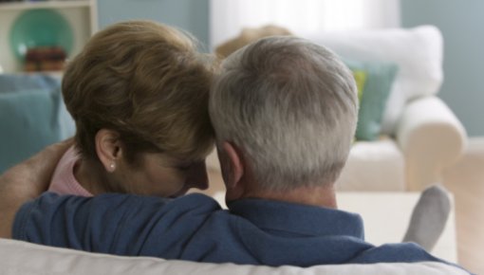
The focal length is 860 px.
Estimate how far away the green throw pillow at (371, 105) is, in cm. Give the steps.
Edges: (369, 62), (369, 140)
Real size ≈ 38.8 cm
Apparent size = 140 - 62 = 78 px
Depth = focal length * real size / apparent size = 860 * 38.8 / 78 = 427.8 cm
